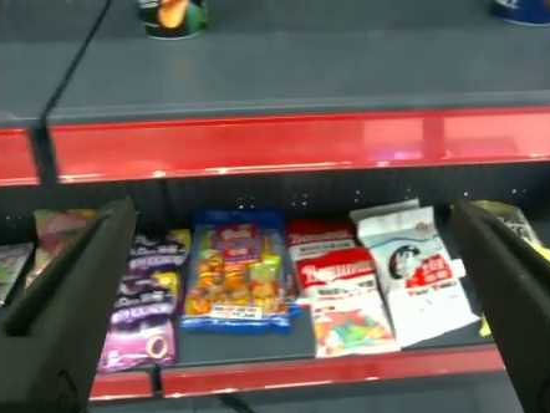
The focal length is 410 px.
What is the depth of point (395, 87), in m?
0.310
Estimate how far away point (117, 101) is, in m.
0.300
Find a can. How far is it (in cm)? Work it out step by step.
Pixel: (167, 25)
Edges: (142, 19), (207, 19)
Size in the image = 207 − 142 = 65 px
Actual size ≈ 6.0 cm
Distance from the camera = focal length × actual size / size in the image = 410 × 6.0 / 65 = 37.8 cm
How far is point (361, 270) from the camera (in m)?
0.641
